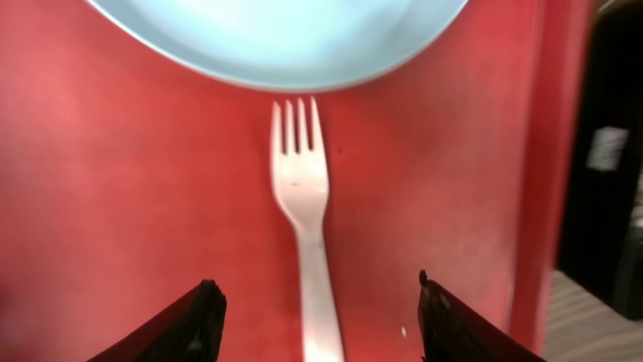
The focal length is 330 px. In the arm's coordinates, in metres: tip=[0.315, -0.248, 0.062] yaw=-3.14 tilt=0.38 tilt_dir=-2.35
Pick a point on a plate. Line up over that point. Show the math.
Plate: at (284, 45)
Where the gripper would land: (283, 225)
Error right in the image ≈ 0.000 m
Error up in the image ≈ 0.081 m
Image right, in the arm's axes = (cos(yaw), sin(yaw)) = (cos(-3.14), sin(-3.14)) = (-1.000, -0.002)
Image up, in the arm's axes = (-sin(yaw), cos(yaw)) = (0.002, -1.000)
Move = error right * image right + error up * image up = 0.000 * (-1.000, -0.002) + 0.081 * (0.002, -1.000) = (0.000, -0.081) m
Goal = tip + move = (0.315, -0.248) + (0.000, -0.081) = (0.315, -0.329) m
Length of the move = sqrt(0.000^2 + (-0.081)^2) = 0.081 m
Lined up before moving (within 0.02 m)? 0.081 >= 0.02, so no
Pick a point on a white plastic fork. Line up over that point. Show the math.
White plastic fork: at (299, 174)
Where the gripper would land: (283, 225)
Error right in the image ≈ 0.007 m
Error up in the image ≈ 0.026 m
Image right, in the arm's axes = (cos(yaw), sin(yaw)) = (cos(-3.14), sin(-3.14)) = (-1.000, -0.002)
Image up, in the arm's axes = (-sin(yaw), cos(yaw)) = (0.002, -1.000)
Move = error right * image right + error up * image up = 0.007 * (-1.000, -0.002) + 0.026 * (0.002, -1.000) = (-0.007, -0.026) m
Goal = tip + move = (0.315, -0.248) + (-0.007, -0.026) = (0.308, -0.274) m
Length of the move = sqrt((-0.007)^2 + (-0.026)^2) = 0.027 m
Lined up before moving (within 0.02 m)? 0.027 >= 0.02, so no
